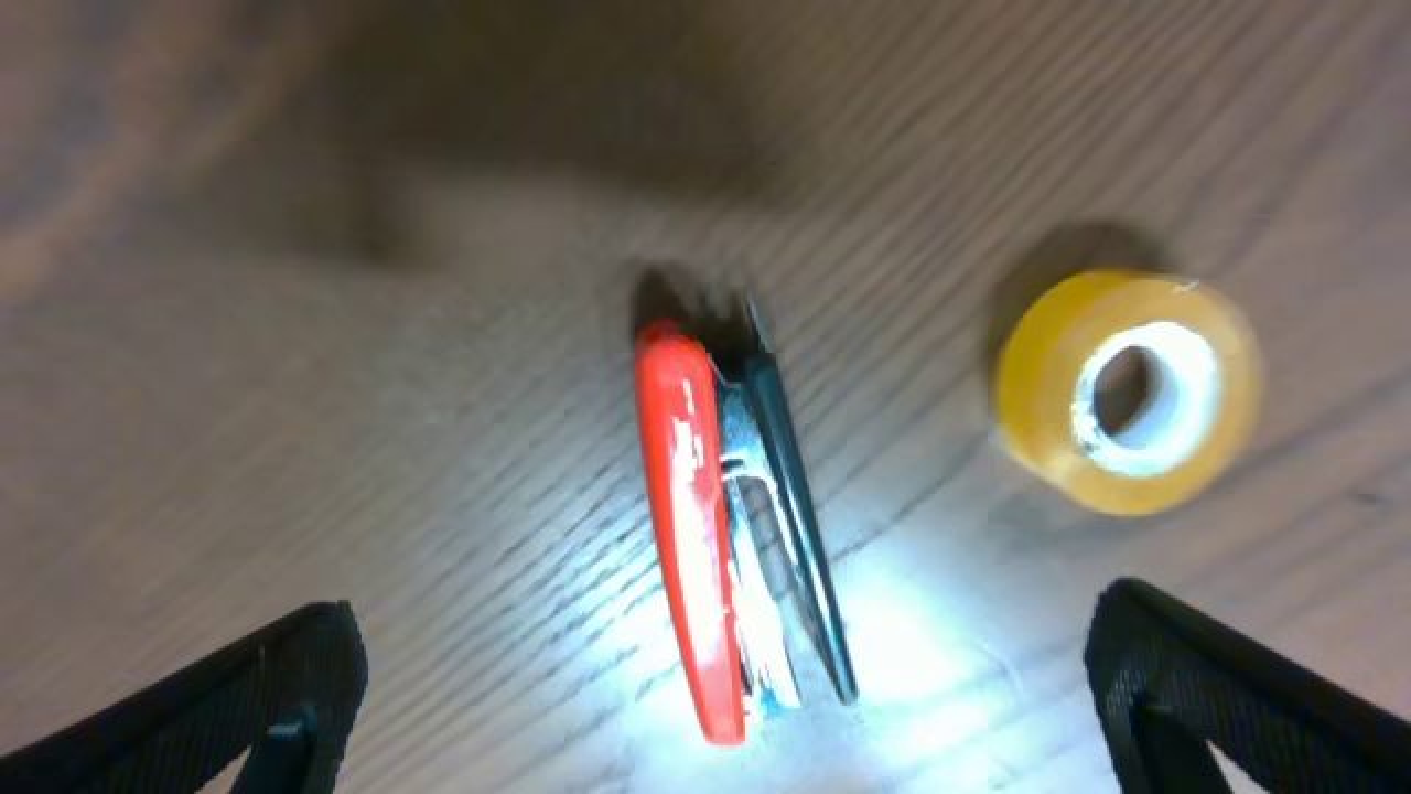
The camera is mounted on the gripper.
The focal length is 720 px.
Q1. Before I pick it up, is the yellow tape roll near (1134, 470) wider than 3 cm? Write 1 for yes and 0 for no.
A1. 1

